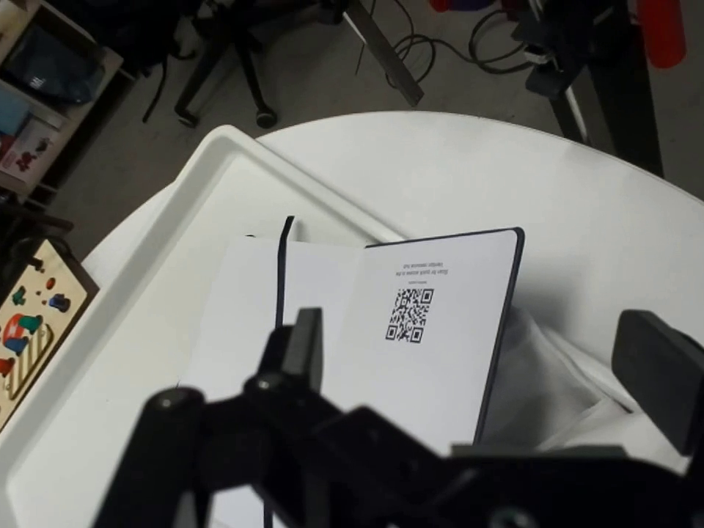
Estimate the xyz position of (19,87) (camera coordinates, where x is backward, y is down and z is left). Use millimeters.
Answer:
(-2294, -740, 1393)

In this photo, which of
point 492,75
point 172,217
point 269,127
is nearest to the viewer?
point 172,217

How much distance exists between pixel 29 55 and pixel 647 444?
8.718 feet

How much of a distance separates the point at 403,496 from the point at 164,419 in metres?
0.050

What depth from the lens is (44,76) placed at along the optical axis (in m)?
2.307

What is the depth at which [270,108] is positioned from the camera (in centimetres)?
189.7

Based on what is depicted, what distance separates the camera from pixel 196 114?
2.170 meters

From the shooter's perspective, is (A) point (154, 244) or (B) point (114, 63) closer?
(A) point (154, 244)

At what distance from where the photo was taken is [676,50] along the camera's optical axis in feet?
1.143

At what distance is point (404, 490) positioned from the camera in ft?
0.265

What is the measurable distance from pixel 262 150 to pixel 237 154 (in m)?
0.060

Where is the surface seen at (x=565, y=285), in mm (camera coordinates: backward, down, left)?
(-333, 14, -133)

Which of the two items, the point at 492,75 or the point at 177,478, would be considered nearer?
the point at 177,478

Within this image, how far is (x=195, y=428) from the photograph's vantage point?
0.102 meters

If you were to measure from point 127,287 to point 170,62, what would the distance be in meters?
2.127

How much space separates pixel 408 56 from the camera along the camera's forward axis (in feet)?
5.375

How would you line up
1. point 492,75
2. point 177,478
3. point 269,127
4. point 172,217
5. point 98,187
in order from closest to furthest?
point 177,478 < point 172,217 < point 492,75 < point 269,127 < point 98,187

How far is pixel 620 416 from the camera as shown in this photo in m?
0.259

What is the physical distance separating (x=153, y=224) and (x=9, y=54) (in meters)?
2.173

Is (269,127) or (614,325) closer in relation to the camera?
(614,325)

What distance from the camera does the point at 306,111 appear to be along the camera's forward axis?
1821 millimetres

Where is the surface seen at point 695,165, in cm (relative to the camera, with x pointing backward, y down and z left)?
(-105.9, -19.7, -68.7)

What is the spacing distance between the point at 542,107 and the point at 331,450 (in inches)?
54.78
